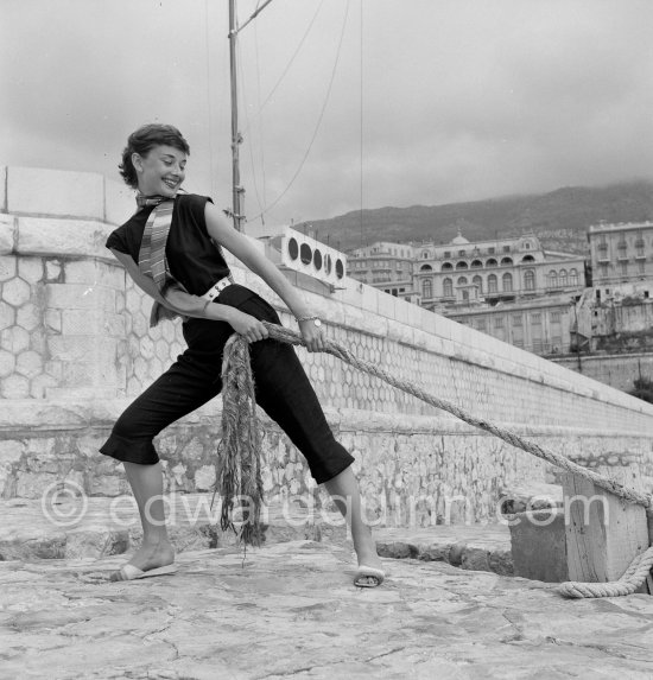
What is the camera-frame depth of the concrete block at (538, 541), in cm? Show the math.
Edge pixels: (541, 510), (542, 581)
Physical size across the view ≈ 30.6 cm
Size in the image = √((542 - 541)² + (581 - 510)²) = 71 px
Focal length ≈ 880 px
Depth = focal length · physical size / size in the image = 880 · 30.6 / 71 = 379.3 cm
